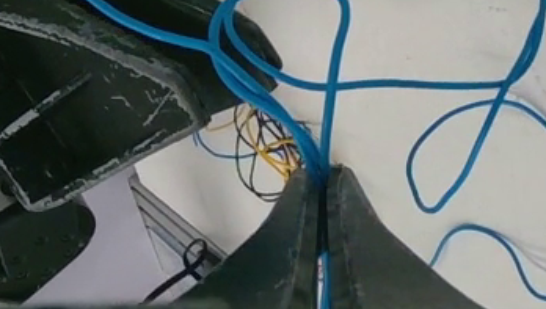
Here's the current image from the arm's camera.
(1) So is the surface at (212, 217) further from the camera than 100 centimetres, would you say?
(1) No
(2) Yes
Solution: 1
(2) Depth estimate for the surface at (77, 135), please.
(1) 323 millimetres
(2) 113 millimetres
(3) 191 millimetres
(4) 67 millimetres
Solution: 3
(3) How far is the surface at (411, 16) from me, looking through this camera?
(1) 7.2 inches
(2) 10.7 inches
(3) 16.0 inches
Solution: 2
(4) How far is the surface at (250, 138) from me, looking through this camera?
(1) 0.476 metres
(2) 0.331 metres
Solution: 1
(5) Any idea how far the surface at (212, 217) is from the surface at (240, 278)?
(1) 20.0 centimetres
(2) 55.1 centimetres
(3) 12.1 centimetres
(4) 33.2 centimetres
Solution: 2
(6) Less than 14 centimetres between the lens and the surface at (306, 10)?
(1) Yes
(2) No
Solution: 2
